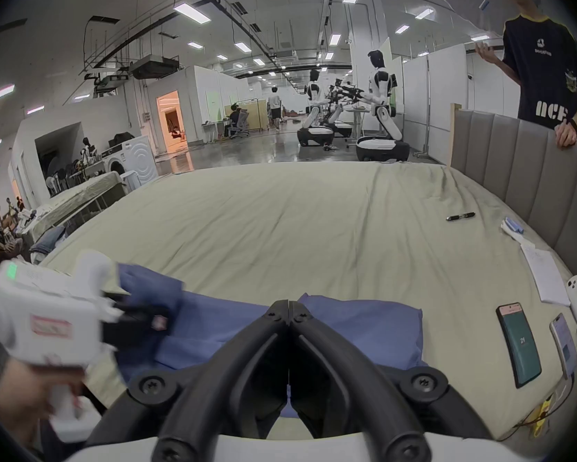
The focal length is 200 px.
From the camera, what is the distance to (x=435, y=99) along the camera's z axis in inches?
76.71

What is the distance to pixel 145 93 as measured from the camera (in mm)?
4939

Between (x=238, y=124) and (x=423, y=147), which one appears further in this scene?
(x=238, y=124)

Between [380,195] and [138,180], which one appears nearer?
[380,195]

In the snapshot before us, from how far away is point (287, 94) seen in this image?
6219mm

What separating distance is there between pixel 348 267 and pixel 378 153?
229.0 cm

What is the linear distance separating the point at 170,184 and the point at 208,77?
299.36 inches

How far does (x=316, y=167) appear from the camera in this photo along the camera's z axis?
91.1cm

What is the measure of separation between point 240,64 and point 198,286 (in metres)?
8.948

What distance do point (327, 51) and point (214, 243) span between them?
28.374 feet

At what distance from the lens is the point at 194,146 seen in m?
6.354

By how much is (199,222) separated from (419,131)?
12.464 ft

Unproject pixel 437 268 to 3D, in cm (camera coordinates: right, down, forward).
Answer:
(29.5, 7.8, 31.6)

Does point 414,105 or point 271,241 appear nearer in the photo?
point 271,241

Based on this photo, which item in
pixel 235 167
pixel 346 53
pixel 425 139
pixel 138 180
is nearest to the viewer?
pixel 235 167

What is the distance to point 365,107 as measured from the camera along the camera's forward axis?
302.8 centimetres

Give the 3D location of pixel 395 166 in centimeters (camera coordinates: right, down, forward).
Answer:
(54.1, -31.8, 86.5)

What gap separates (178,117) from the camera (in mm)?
5999

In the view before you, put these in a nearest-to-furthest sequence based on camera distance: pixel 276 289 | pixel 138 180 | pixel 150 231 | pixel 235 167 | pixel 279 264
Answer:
pixel 276 289 < pixel 279 264 < pixel 150 231 < pixel 235 167 < pixel 138 180

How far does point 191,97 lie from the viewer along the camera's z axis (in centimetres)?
536.3

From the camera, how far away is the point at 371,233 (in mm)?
437

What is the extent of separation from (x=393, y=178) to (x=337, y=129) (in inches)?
166.26

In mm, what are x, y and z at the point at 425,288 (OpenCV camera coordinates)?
(241, 104, 287)
